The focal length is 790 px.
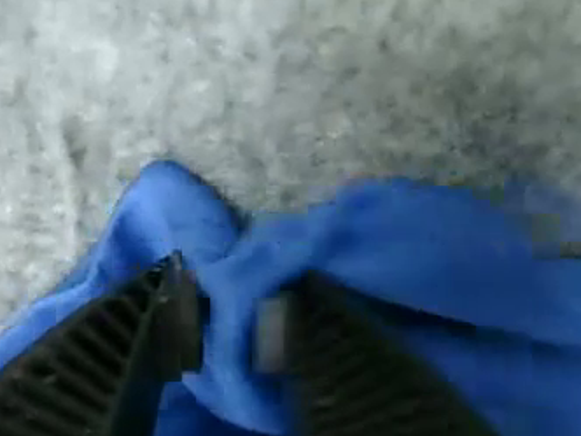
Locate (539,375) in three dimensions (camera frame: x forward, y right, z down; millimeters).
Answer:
(136, 40, 25)

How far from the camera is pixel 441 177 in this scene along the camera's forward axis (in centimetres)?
12.6

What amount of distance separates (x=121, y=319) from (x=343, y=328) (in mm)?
31

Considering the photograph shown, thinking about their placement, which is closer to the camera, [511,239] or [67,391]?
[67,391]

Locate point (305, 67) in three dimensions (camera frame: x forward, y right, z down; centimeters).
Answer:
(11.5, 0.2, -2.2)

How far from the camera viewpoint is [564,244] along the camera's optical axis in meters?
0.132

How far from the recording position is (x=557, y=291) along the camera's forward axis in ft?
0.431

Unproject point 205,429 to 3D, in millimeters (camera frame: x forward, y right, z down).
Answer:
(133, -14, 34)

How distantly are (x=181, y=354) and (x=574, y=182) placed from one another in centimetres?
6.6

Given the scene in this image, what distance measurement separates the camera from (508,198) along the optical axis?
12.8 cm

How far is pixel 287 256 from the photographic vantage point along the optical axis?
124 mm

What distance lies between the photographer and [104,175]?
0.124 m

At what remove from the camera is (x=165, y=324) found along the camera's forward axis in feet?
0.380

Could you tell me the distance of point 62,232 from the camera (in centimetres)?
13.0

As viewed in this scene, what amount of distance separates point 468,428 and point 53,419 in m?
0.047

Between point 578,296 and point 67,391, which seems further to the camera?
point 578,296

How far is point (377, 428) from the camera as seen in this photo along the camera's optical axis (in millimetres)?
94

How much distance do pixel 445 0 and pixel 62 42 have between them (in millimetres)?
54
